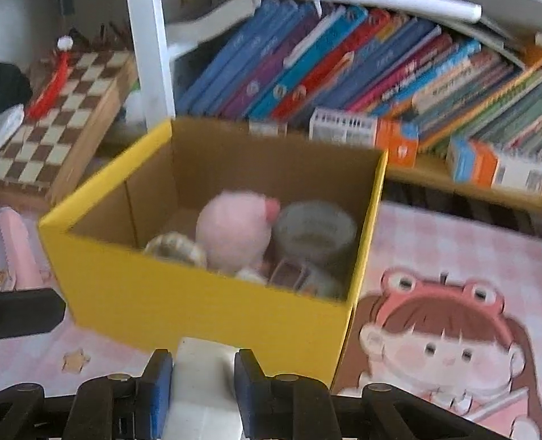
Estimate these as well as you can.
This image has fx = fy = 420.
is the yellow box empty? no, there are several things inside it.
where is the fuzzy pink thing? in the yellow box
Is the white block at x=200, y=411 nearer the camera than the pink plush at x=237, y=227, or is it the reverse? The white block
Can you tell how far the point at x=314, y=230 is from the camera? ~418 mm
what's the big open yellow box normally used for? holding or storing things
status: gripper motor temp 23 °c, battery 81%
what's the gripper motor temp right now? the gripper motor is at 23 °c.
